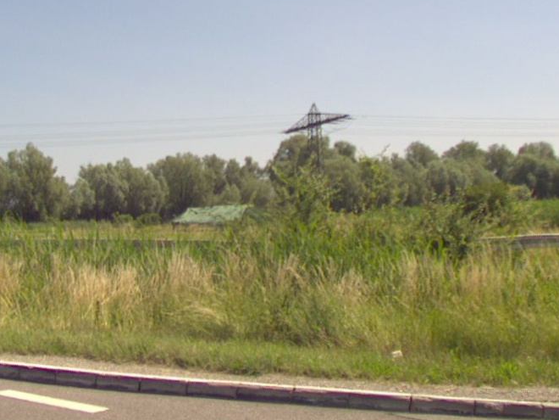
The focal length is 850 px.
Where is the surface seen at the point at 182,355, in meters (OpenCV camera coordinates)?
(-1.02, 1.48, 8.83)

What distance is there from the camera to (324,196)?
2074 cm

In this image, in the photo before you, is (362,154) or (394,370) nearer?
(394,370)

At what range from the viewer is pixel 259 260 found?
13.2 metres

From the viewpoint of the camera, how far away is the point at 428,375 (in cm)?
826

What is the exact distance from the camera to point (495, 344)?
9.12 meters

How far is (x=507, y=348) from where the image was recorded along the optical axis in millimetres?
9012

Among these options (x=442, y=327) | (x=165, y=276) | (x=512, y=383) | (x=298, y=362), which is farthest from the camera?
(x=165, y=276)

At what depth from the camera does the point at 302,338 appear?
987cm

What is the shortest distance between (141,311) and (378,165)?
10.4 m

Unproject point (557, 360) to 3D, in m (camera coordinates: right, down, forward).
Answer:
(2.62, 1.41, 8.76)

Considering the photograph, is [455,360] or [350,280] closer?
[455,360]

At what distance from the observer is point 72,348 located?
9.37 metres

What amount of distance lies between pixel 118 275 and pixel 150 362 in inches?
186

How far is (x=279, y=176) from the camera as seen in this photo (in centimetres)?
2227

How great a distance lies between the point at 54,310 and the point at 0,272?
5.24 ft

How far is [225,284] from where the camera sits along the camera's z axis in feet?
36.8

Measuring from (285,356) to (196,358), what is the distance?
90cm

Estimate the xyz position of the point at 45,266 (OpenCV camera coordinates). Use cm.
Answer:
(-412, 97, 1445)

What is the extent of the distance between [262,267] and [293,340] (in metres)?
2.99

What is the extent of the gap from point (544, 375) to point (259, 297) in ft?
12.4

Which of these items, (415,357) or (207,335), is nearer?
(415,357)

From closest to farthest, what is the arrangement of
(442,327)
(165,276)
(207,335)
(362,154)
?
(442,327) → (207,335) → (165,276) → (362,154)
